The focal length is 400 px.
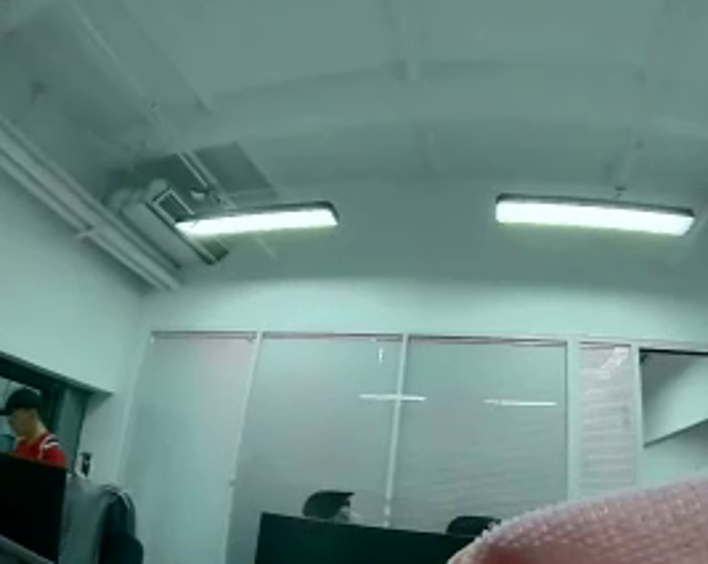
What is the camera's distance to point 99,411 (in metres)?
3.443

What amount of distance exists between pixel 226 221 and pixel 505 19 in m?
2.070

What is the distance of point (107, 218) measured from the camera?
3110 mm

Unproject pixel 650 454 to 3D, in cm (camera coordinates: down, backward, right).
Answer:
(107.6, -198.3, 195.3)

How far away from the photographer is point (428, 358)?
8.956ft

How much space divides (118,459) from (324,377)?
2.016m

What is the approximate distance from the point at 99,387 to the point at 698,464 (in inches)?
190.97

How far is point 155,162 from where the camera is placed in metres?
3.486

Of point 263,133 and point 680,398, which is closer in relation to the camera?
point 680,398

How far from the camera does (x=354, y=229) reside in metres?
3.508

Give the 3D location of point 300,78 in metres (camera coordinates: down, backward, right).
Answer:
(-1.353, -2.713, -0.384)

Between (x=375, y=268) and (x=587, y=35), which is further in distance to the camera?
(x=375, y=268)

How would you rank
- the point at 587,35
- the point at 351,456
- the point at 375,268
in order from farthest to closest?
the point at 375,268, the point at 351,456, the point at 587,35

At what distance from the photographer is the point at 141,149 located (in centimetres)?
324.6

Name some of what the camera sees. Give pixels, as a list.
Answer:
- cloth [608,554]

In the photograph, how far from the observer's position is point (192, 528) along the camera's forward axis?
2.630m

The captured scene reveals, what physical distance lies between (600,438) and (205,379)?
301.9cm

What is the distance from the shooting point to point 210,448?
9.495 feet
